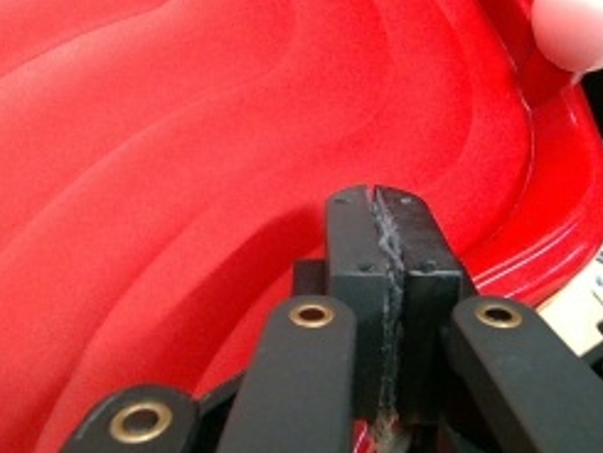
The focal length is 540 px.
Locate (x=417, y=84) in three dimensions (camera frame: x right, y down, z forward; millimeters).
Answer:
(32, -39, 146)

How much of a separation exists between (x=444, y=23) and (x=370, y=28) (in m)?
0.027

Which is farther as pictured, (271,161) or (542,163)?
(542,163)

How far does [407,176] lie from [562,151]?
50mm

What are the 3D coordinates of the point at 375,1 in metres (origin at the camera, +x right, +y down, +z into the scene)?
(0.021, -0.063, 0.147)

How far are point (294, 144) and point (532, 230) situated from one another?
62mm

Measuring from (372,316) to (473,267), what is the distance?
0.169 ft

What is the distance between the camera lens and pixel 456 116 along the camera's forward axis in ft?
0.489

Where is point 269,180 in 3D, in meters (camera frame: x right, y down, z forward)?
(-0.007, -0.010, 0.121)

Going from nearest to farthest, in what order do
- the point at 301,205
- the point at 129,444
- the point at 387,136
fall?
the point at 129,444
the point at 301,205
the point at 387,136

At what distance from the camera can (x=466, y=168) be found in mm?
145

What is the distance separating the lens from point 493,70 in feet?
0.528

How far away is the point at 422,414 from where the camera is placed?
0.083 metres

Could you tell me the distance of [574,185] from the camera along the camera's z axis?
0.136 metres

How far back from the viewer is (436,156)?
14.2 centimetres

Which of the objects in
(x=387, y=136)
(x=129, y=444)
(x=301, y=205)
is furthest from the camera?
(x=387, y=136)

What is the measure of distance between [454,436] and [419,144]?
0.084 m

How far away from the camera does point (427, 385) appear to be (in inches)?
3.22

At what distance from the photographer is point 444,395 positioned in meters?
0.080

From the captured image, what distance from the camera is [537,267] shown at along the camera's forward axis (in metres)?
0.120

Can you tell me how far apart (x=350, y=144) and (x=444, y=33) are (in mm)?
51

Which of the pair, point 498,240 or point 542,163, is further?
point 542,163

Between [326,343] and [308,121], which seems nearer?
[326,343]
